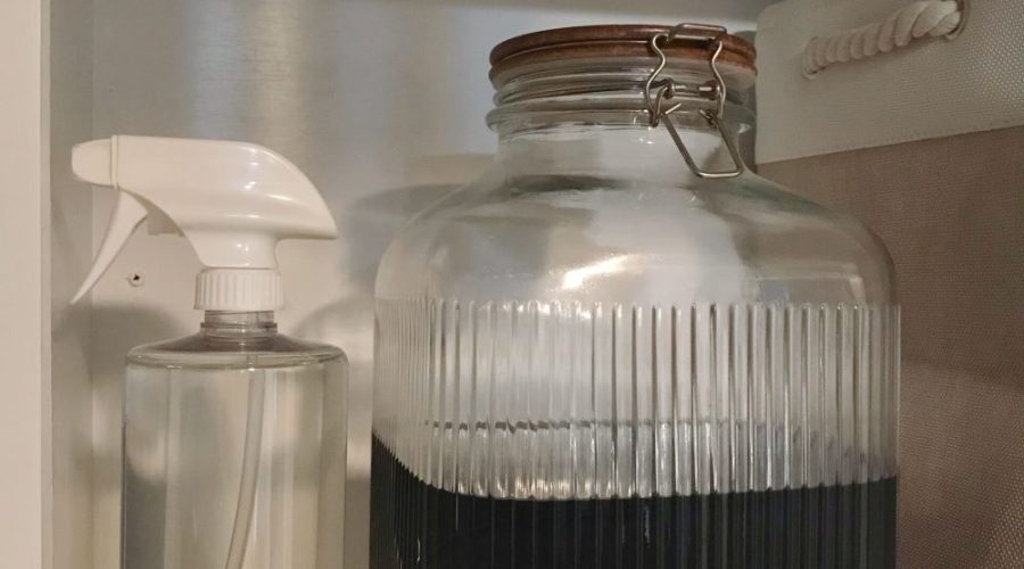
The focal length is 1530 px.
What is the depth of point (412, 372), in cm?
55.8
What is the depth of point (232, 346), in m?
0.59
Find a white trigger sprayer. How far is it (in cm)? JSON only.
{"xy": [206, 209], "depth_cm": 54.9}
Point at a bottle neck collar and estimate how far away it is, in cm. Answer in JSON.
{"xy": [239, 324], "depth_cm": 58.4}
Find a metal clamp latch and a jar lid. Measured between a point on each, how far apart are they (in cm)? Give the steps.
Metal clamp latch: at (709, 90), depth: about 56.0 cm
Jar lid: at (613, 47), depth: about 54.6 cm
Offset across the image: about 3.8 cm
Depth offset = 56.0 - 54.6 = 1.4 cm
Distance = sqrt(offset across the image^2 + depth offset^2) = sqrt(3.8^2 + 1.4^2) = 4.0 cm
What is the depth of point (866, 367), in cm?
56.1
